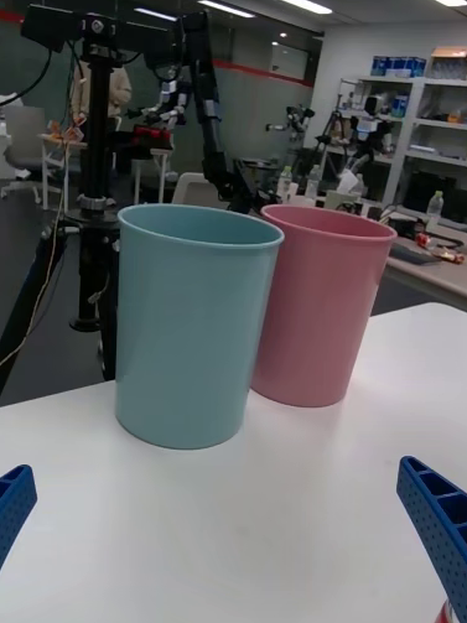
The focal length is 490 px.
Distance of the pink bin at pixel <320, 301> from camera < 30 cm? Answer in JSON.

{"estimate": false}

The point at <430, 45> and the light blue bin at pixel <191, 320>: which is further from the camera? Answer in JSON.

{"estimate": "point at <430, 45>"}

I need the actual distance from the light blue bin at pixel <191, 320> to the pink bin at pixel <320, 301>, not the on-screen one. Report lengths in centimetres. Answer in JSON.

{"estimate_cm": 18}

